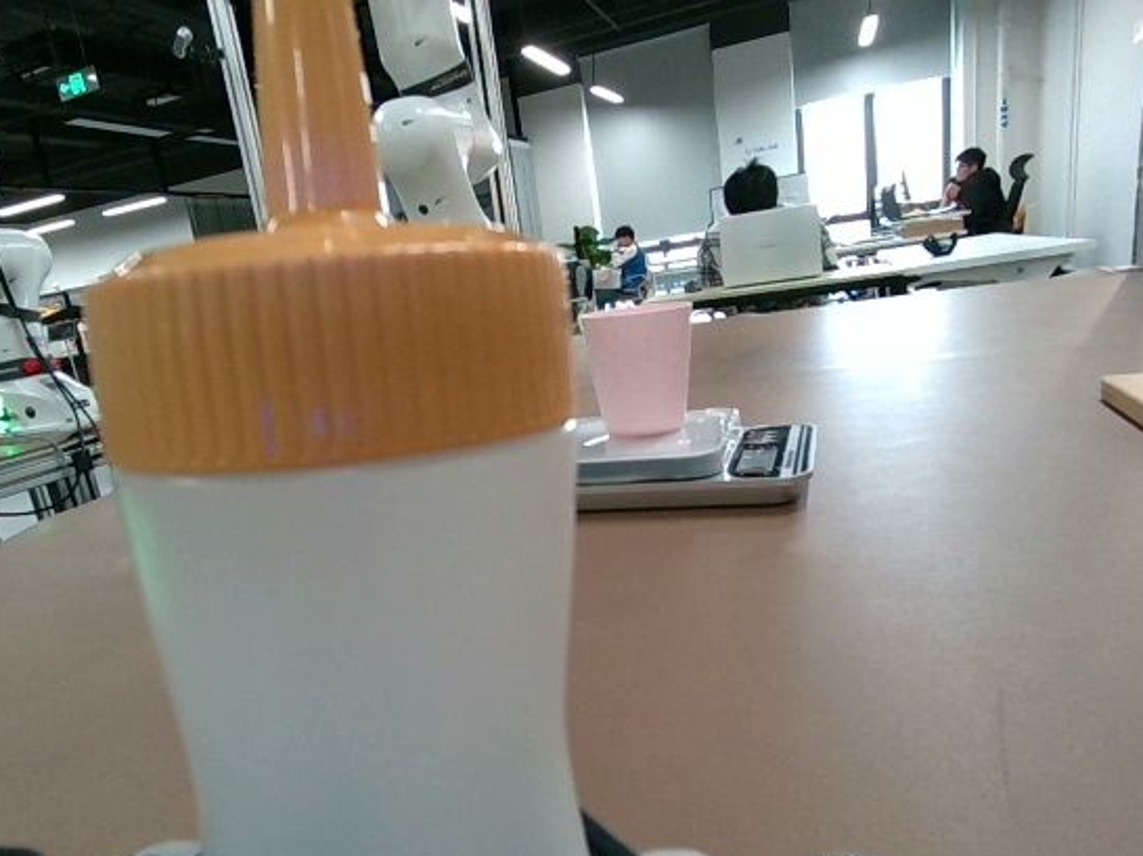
Q1. To widen the gap between the bottle at <335, 386> and the pink cup by nudging only the pink cup, which side of the pink cup do you touch, left or right, in the camera's view?
A1. left

Q2. After a horizontal flip of the picture, would the pink cup sit further to the left or right than the bottle at <335, 386>?
A2. left

Q3. Suppose someone stood far beyond both objects, looking straight back toward the camera. Which would be nearer to them, the pink cup or the bottle at <335, 386>?
A3. the pink cup

Q4. Subtracting the camera distance of the bottle at <335, 386> from that of the pink cup, is the result positive or negative?
A4. positive

